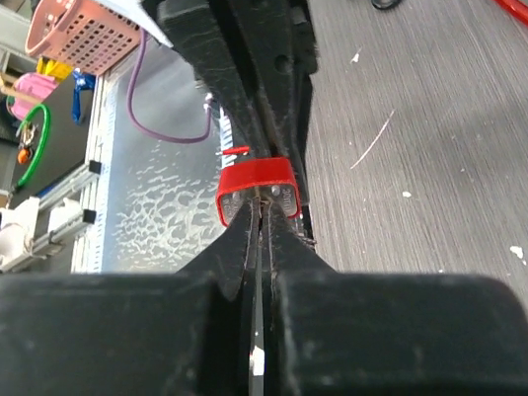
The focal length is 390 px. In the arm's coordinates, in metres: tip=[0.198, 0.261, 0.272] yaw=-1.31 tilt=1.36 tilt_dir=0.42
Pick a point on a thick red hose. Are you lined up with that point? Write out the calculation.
Thick red hose: pixel (514, 6)
Where the gripper would land if lowered straight down: (450, 282)
Error right in the image: about 0.108 m
Error up in the image: about 0.231 m
Image right, in the arm's axes = (cos(yaw), sin(yaw)) = (cos(-1.31), sin(-1.31)) = (0.258, -0.966)
Image up, in the arm's axes = (-sin(yaw), cos(yaw)) = (0.966, 0.258)
Move = error right * image right + error up * image up = 0.108 * (0.258, -0.966) + 0.231 * (0.966, 0.258) = (0.251, -0.045) m
Target = tip + move = (0.198, 0.261) + (0.251, -0.045) = (0.449, 0.216) m
Distance to move = sqrt(0.251^2 + (-0.045)^2) = 0.255 m
Lined up (within 0.02 m)? 0.255 >= 0.02, so no
